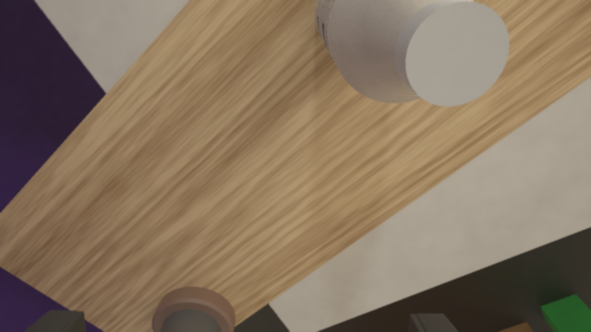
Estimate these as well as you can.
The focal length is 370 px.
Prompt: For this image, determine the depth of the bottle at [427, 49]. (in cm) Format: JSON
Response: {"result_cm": 10.9}

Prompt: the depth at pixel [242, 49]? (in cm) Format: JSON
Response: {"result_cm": 30.3}

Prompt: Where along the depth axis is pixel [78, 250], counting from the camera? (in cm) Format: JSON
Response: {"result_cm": 38.9}

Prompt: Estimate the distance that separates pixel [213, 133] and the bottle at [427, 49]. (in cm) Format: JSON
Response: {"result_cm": 25.1}

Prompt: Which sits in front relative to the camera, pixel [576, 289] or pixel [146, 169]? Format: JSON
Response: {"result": "pixel [146, 169]"}

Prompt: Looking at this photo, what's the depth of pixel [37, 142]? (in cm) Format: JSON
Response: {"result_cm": 60.9}

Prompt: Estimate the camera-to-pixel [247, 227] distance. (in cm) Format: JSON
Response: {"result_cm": 37.7}

